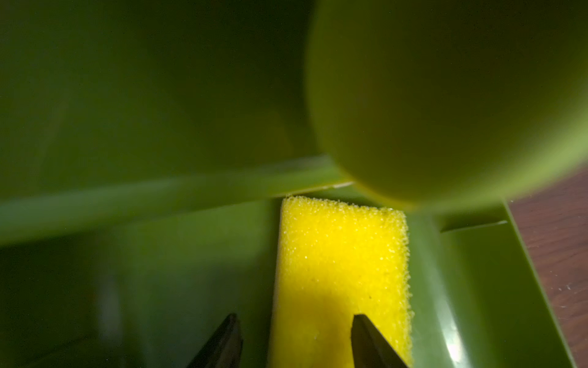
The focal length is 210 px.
- Give me the depth of point (285, 277). I need it in m. Return JSON.
- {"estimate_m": 0.10}
- what depth is point (391, 258) at
I need it in m. Return JSON.
- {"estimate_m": 0.10}
- So how far away from us is point (219, 310) in this picture (m)? Return JSON.
- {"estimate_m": 0.10}
- Guess how far point (496, 308) is from the lens. I need it in m. Return JSON.
- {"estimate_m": 0.11}
- Depth estimate for point (504, 279), please. I need it in m. Return JSON.
- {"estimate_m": 0.11}
- Say the depth of point (318, 274). I need it in m. Return JSON.
- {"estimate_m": 0.10}
